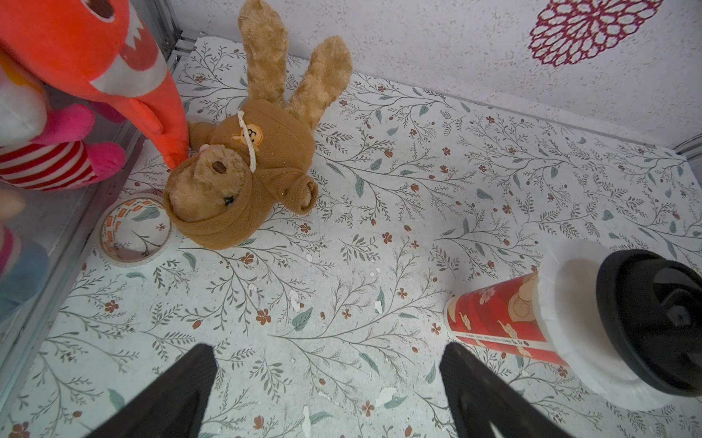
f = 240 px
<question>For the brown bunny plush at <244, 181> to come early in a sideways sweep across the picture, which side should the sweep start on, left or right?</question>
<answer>left</answer>
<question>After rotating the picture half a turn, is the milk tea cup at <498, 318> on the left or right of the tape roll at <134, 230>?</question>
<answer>left</answer>
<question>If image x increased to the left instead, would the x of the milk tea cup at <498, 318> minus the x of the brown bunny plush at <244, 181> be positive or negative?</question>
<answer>negative</answer>
